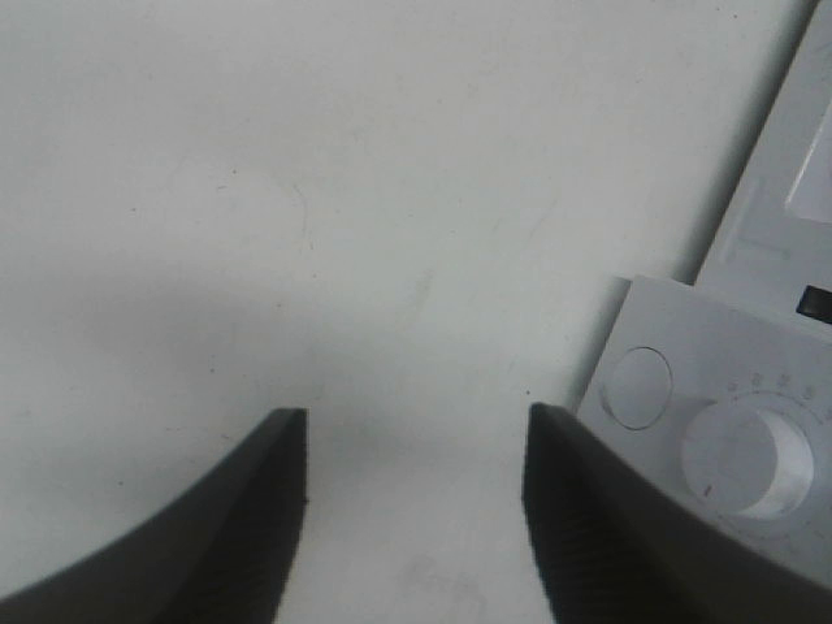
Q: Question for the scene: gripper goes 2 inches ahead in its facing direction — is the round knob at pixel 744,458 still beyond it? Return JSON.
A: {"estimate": true}
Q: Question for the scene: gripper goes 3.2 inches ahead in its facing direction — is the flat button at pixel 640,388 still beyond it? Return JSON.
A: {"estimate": true}
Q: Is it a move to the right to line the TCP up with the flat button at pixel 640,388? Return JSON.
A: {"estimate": true}
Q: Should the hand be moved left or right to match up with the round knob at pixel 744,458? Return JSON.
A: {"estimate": "right"}
